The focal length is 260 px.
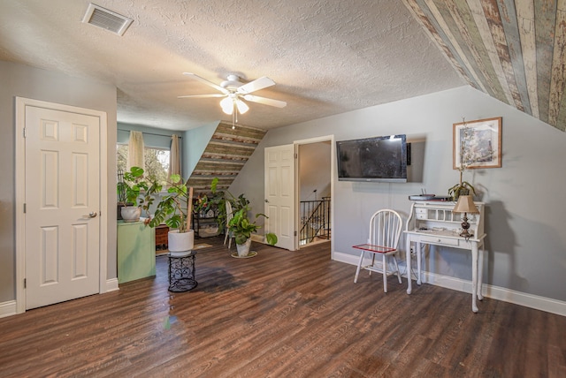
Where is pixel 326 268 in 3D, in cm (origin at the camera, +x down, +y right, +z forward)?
(120, 66, 394)

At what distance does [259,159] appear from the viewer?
19.1 feet

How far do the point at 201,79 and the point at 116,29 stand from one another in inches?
26.3

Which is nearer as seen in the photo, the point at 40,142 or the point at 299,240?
the point at 40,142

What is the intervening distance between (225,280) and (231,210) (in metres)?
2.03

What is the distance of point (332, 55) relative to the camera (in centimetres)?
234

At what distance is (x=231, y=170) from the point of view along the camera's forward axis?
6.21m

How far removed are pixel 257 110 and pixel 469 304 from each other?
3.66m

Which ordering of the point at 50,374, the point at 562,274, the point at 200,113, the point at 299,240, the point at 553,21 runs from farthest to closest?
the point at 299,240
the point at 200,113
the point at 562,274
the point at 50,374
the point at 553,21

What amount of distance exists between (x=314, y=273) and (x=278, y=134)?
2.90 metres

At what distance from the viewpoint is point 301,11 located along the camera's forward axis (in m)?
1.74

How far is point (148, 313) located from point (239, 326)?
96 centimetres

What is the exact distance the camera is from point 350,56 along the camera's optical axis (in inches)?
93.0

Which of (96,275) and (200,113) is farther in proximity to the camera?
(200,113)

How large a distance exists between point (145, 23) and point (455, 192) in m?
3.36

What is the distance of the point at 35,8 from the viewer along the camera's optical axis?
5.56ft

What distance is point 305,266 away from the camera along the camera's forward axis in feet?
13.3

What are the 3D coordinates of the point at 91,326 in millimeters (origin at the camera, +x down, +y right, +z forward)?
(1220, -1698, 2326)

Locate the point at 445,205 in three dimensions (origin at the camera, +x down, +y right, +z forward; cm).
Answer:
(19, 184, 298)

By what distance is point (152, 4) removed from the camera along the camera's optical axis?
167 cm

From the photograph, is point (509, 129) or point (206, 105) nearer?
point (509, 129)

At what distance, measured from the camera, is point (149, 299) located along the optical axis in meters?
2.86

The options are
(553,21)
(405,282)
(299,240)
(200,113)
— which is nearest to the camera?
(553,21)
